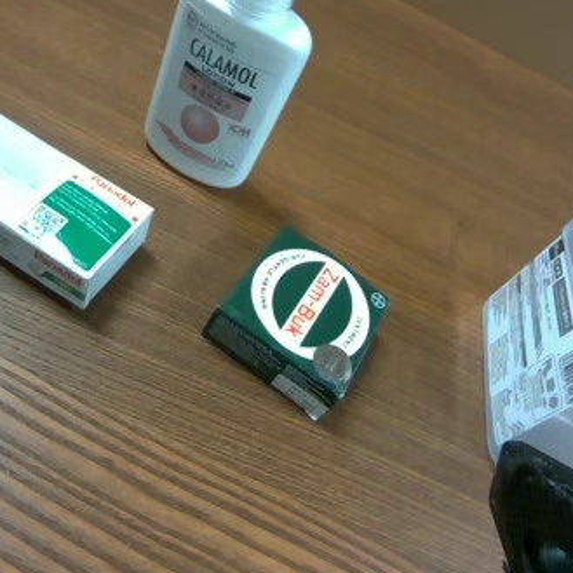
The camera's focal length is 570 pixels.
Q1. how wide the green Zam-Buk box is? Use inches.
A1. 2.4

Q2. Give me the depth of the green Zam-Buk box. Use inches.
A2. 9.4

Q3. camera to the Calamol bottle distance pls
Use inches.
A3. 9.4

